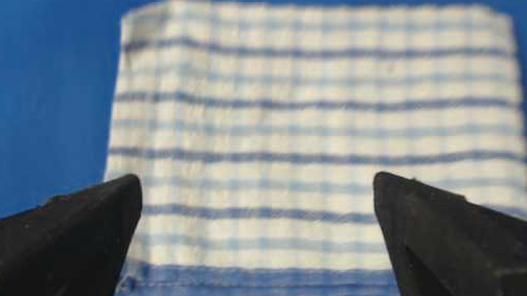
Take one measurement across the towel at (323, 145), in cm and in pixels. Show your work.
Actual size ≈ 18.6 cm
Edges: (108, 158), (524, 133)
Size in pixels = √((524 − 108)² + (158 − 133)²) = 417 px
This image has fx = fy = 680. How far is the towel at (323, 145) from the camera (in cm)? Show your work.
Distance from the camera = focal length × actual size ÷ size in pixels = 680 × 18.6 ÷ 417 = 30.3 cm
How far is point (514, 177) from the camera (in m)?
0.292
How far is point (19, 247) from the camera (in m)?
0.096
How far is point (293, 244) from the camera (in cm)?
28.1
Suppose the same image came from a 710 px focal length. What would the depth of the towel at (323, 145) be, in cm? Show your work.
Distance from the camera = focal length × actual size ÷ size in pixels = 710 × 18.6 ÷ 417 = 31.7 cm
